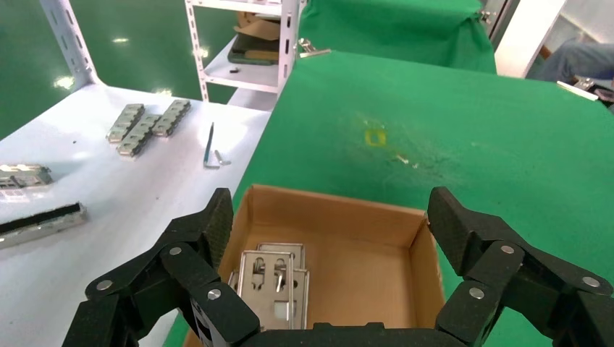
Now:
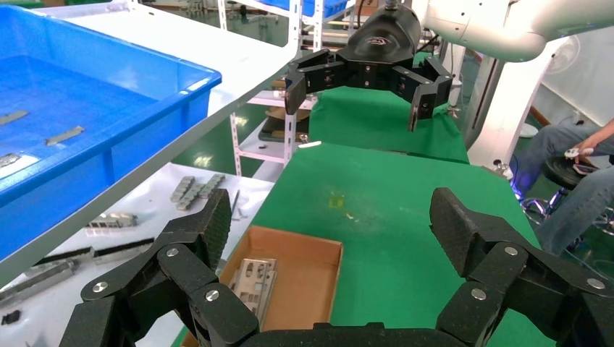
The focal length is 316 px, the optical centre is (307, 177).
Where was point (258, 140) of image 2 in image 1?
[228, 62]
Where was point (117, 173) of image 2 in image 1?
out of view
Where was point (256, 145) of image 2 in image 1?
[226, 69]
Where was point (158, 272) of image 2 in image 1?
on the gripper
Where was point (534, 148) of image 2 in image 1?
[547, 71]
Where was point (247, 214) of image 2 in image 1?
[231, 158]
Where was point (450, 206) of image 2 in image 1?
on the gripper
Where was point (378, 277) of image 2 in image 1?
hidden
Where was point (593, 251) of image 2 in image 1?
hidden
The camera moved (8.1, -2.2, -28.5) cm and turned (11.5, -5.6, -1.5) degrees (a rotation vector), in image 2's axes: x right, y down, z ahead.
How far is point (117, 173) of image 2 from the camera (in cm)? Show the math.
Match in image 1: out of view, so can't triangulate
Depth ≈ 31.2 cm
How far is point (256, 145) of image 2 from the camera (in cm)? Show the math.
Match in image 1: (226, 69)
Lens distortion: small
With the camera's turn undone = (226, 69) rotated by (-11.5, 5.6, 1.5) degrees = (263, 136)
Disparity in y = 136 - 145 = -9 px, too small to triangulate
Depth ≈ 188.6 cm
